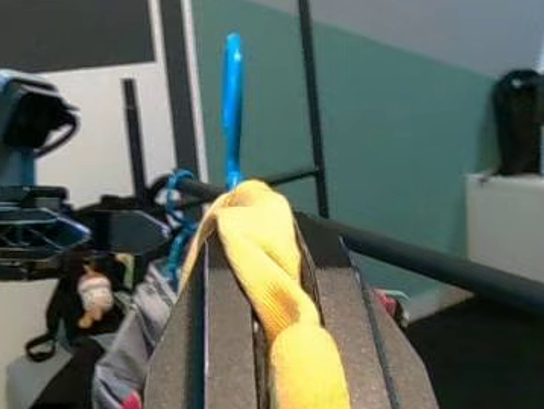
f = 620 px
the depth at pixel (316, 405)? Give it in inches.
around 2.6 in
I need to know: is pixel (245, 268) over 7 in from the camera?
no
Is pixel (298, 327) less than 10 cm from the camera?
yes
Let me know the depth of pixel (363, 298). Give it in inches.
around 3.2 in
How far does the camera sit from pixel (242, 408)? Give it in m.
around 0.067 m
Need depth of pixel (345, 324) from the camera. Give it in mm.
around 77 mm
